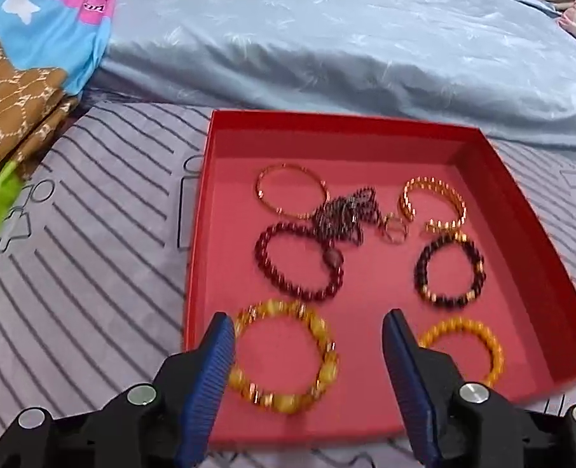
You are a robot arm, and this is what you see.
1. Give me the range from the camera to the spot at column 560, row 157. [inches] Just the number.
16
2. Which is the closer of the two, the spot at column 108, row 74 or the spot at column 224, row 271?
spot at column 224, row 271
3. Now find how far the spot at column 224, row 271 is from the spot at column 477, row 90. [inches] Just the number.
16
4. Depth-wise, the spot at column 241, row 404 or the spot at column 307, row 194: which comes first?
spot at column 241, row 404
